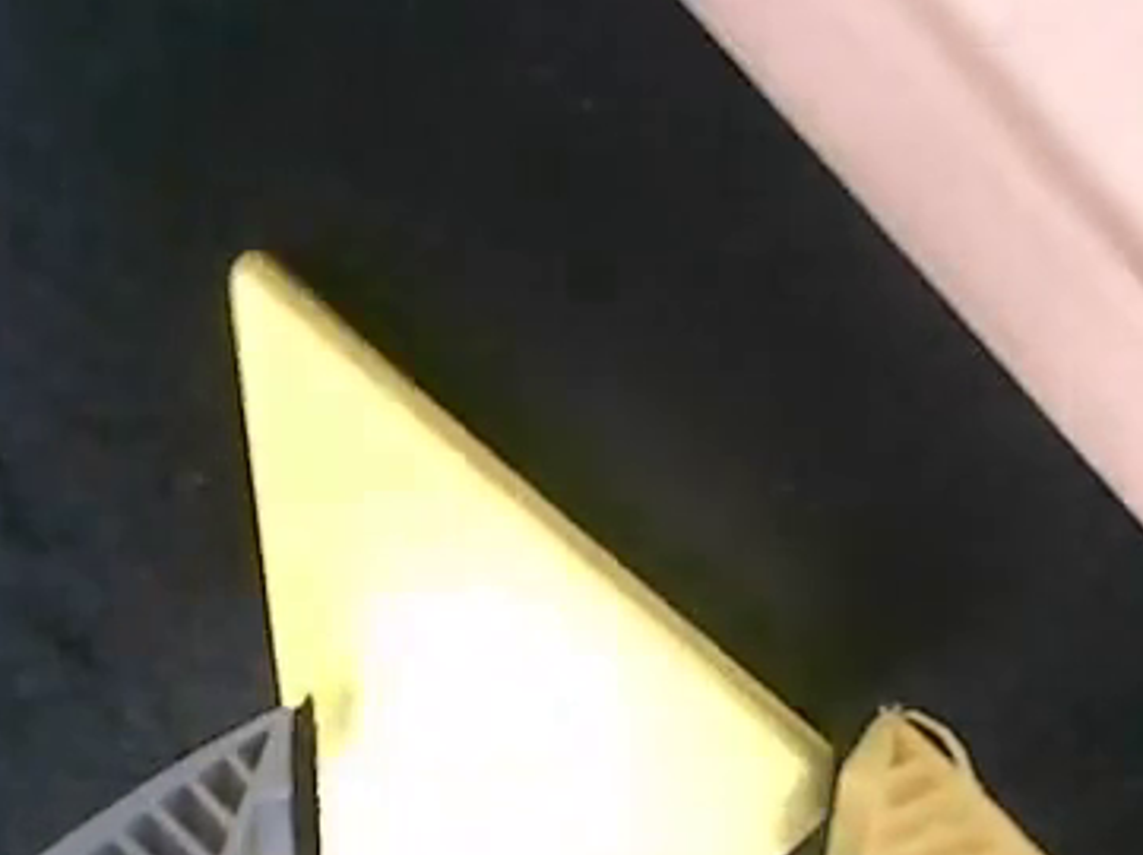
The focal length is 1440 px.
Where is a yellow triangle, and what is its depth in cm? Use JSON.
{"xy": [558, 783], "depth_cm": 12.1}
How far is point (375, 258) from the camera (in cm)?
11.9
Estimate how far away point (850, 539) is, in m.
0.123
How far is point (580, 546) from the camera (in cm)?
11.6
